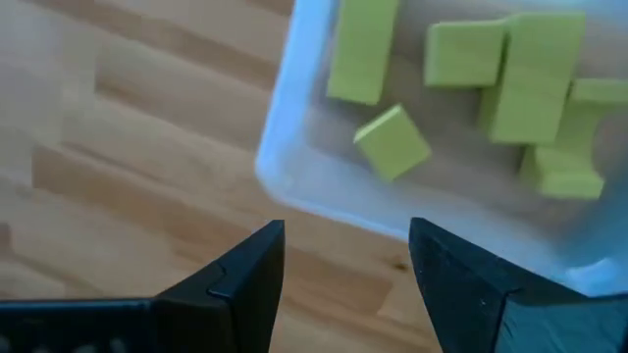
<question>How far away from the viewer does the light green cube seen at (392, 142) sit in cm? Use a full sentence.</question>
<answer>From where the picture was taken, the light green cube seen at (392, 142) is about 17.7 cm away.</answer>
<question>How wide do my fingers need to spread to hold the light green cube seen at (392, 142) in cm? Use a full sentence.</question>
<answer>Measured across, the light green cube seen at (392, 142) comes to 3.1 cm.</answer>
